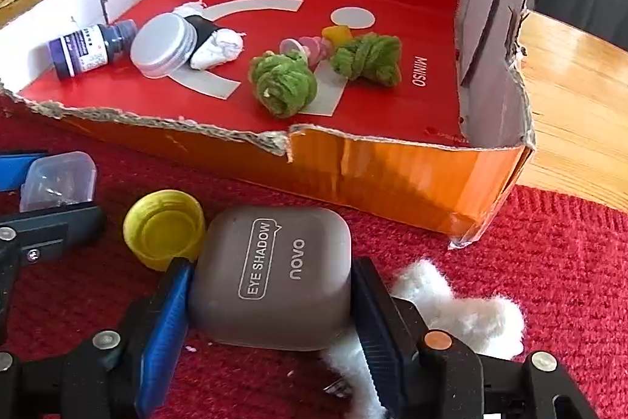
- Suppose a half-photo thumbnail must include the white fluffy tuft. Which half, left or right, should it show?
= right
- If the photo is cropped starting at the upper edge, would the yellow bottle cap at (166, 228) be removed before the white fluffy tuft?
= yes
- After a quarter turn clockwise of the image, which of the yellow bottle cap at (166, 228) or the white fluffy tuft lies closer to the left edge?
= the white fluffy tuft
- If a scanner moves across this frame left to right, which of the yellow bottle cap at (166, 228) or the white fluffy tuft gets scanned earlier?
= the yellow bottle cap
